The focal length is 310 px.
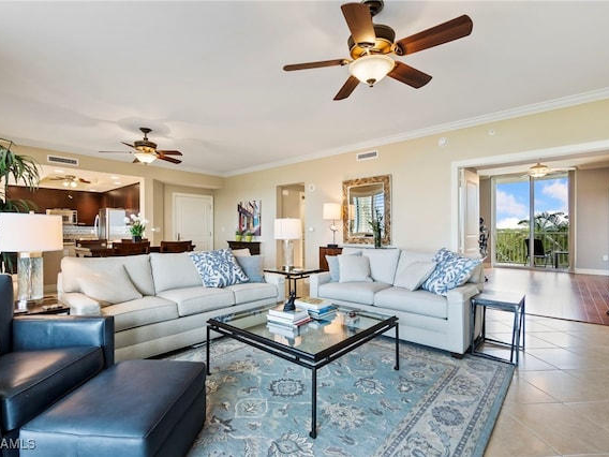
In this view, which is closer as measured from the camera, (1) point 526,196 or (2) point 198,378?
(2) point 198,378

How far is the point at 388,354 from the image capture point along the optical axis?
9.35ft

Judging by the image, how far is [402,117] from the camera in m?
4.26

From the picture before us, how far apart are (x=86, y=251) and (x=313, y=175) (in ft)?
14.5

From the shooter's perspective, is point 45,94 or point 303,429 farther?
point 45,94

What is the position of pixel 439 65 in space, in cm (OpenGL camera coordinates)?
(127, 153, -290)

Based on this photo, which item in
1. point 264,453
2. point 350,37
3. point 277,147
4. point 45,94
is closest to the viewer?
point 264,453

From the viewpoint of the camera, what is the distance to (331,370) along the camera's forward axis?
2.52 metres

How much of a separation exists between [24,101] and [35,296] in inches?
103

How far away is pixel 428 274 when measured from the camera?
3309mm

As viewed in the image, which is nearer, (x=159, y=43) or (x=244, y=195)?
(x=159, y=43)

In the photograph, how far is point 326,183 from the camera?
6.13 m

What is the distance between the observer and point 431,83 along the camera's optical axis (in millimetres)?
3250

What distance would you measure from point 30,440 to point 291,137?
4691 millimetres

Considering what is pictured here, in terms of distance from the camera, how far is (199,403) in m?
1.76

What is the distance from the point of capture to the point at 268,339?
82.3 inches

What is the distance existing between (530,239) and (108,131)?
10091mm

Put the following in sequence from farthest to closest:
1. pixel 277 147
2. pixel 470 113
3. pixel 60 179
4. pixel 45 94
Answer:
pixel 60 179
pixel 277 147
pixel 470 113
pixel 45 94

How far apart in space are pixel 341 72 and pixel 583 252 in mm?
8113

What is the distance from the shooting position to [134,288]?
3086mm

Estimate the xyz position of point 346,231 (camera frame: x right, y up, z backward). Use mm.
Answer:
(799, -51, -5813)

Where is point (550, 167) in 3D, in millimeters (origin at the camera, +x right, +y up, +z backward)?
(5786, 1425, -7240)

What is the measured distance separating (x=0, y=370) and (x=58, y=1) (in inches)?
89.7
